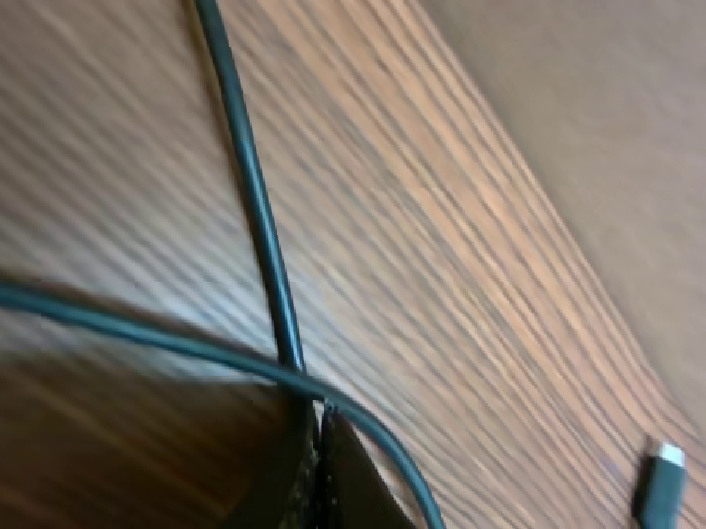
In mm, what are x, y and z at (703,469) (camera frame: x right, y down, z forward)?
(155, 91, 219)

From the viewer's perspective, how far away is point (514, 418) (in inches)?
5.78

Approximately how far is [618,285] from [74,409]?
0.168 meters

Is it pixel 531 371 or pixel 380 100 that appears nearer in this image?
pixel 380 100

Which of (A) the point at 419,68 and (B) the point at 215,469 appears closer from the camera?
(B) the point at 215,469

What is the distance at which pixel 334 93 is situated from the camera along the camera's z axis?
11.4 cm

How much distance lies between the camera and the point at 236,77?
0.094m

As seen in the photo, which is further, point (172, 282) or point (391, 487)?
point (391, 487)

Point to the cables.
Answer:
[246, 162]

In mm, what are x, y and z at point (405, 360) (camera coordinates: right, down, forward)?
(13, 24, 122)

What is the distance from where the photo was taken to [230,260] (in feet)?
0.316

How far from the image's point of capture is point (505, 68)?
0.132 m

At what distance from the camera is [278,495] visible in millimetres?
60

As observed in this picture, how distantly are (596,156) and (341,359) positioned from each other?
0.093 m

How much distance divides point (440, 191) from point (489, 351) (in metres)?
0.049

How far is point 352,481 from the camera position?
65 millimetres

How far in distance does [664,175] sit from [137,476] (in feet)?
0.478

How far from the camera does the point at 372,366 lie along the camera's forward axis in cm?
11.6
